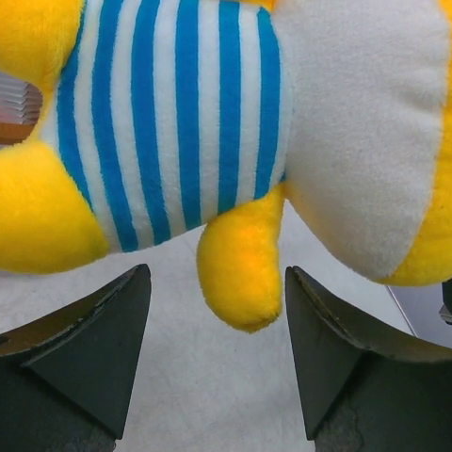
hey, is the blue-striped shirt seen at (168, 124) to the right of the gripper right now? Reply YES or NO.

NO

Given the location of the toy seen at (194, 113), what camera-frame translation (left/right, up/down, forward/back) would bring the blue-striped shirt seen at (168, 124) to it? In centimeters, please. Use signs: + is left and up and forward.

[-0.7, 0.3, 0.0]

